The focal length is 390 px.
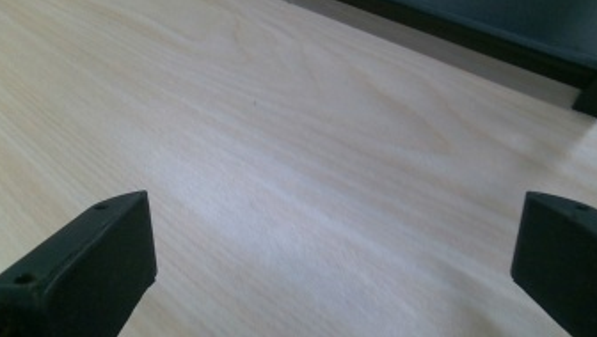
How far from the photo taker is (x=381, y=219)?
144 mm

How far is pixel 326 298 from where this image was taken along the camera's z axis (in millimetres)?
127

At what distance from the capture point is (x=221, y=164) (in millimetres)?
160

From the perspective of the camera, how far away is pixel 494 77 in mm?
178

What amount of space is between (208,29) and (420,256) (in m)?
0.15

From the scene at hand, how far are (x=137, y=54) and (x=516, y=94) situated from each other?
0.18 metres

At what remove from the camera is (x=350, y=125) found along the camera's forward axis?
16.7 cm

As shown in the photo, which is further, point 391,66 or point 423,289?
point 391,66

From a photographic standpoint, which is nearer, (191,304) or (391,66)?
(191,304)

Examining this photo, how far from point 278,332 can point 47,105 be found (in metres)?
0.15

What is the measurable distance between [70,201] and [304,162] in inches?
3.75

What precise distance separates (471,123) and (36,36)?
0.23m

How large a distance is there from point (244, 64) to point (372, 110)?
6.5cm

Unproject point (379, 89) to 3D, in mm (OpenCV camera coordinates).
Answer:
(37, -36, 176)

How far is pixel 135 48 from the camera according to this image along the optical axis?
0.654 feet

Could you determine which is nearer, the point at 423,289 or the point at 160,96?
the point at 423,289

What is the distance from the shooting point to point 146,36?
20.5cm

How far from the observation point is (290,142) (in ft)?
0.54

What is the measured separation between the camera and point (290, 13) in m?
0.21

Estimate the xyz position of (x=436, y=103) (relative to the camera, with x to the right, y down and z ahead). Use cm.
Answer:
(6.1, -2.9, 17.1)

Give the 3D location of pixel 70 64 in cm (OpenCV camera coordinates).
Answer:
(-11.5, -5.2, 19.5)
